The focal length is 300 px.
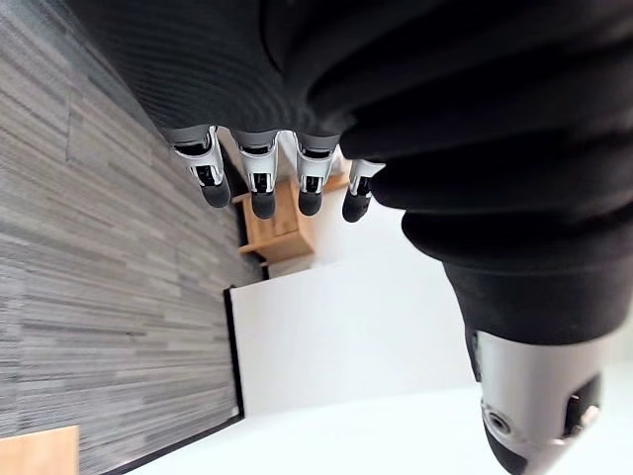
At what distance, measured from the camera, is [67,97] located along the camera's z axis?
2.957 ft

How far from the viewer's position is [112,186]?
38.79 inches

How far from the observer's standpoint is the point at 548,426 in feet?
0.267

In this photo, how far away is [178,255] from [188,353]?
1.259ft

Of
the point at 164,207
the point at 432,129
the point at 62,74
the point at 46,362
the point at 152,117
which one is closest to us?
the point at 432,129

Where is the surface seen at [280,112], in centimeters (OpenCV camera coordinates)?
(-1.1, -3.3, 7.4)

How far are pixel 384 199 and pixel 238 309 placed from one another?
1591 millimetres

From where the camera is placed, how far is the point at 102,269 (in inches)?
34.48

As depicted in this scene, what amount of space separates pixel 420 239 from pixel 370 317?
1350 millimetres

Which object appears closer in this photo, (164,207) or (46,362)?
(46,362)

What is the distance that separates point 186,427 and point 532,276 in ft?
4.141

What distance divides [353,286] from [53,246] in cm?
108.2

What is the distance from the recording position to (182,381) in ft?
3.485

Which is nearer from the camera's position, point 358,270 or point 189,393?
point 189,393

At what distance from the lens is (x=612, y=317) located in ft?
0.201

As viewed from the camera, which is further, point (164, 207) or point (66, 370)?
point (164, 207)

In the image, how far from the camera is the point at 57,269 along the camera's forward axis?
758 millimetres

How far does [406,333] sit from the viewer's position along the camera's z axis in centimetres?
130.9

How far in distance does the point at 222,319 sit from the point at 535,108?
1479 millimetres

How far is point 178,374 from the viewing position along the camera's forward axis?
105.5 centimetres

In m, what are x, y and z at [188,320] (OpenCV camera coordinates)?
(-0.536, 0.283, 1.169)

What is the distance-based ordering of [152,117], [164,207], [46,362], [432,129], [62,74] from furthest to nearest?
[164,207]
[62,74]
[46,362]
[152,117]
[432,129]

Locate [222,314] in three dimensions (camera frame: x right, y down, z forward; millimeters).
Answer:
(-483, 310, 1395)
